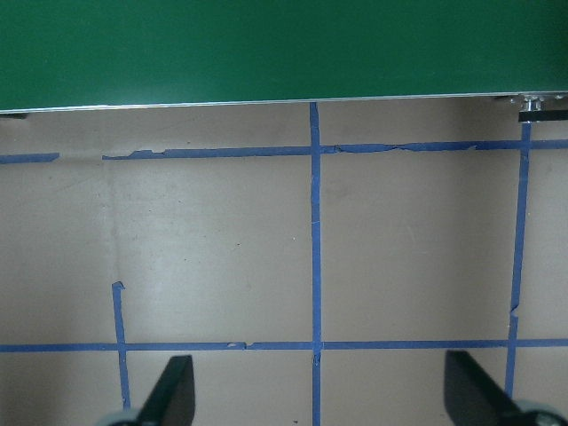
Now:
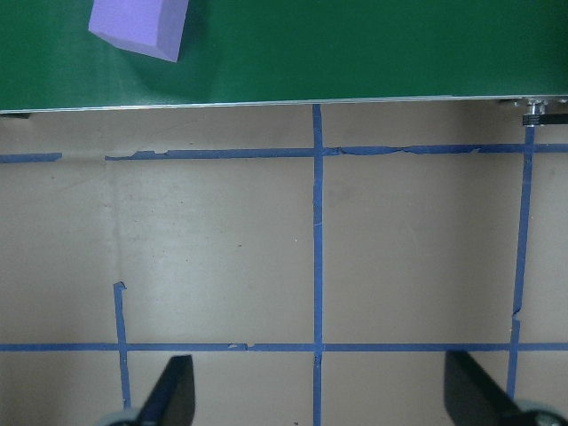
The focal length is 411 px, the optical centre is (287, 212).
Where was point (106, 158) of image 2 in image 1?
[103, 158]
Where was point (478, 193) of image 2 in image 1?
[475, 189]
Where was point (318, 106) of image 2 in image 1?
[314, 105]
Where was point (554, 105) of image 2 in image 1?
[550, 101]
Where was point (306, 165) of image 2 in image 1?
[303, 163]
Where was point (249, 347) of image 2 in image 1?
[248, 346]
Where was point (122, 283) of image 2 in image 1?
[120, 283]
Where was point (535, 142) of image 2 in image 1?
[532, 138]
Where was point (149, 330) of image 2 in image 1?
[148, 330]
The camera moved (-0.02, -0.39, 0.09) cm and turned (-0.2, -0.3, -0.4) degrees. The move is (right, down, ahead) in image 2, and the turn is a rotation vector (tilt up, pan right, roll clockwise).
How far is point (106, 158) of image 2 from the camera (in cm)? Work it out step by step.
Same point in image 1: (103, 158)
Lens distortion: small
Without the rotation = (103, 158) rotated by (0.2, 0.3, 0.4) degrees = (106, 155)
Disparity in y = 155 - 158 = -3 px, too small to triangulate
Depth ≈ 48.6 cm
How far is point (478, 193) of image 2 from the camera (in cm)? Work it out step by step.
Same point in image 1: (475, 189)
Lens distortion: small
Without the rotation = (475, 189) rotated by (0.2, 0.3, 0.4) degrees = (478, 189)
Disparity in y = 189 - 193 = -4 px, too small to triangulate
Depth ≈ 47.8 cm
